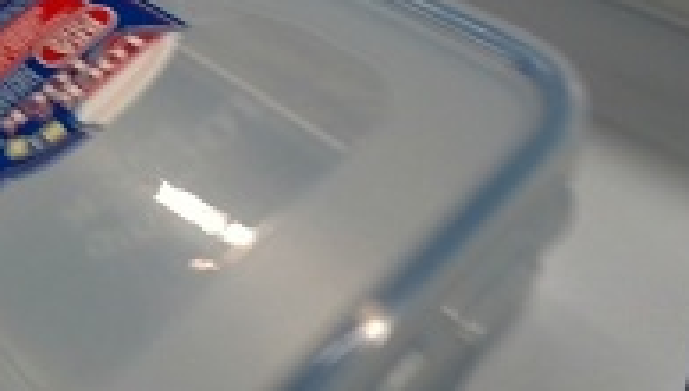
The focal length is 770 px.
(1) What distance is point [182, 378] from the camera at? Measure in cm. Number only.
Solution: 11.4
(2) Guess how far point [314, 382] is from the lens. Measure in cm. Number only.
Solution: 11.2
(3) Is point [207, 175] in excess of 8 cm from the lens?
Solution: Yes
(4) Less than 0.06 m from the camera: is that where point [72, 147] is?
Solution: No
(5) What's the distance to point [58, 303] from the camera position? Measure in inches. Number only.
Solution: 4.9
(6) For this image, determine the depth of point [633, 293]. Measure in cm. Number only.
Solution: 18.6
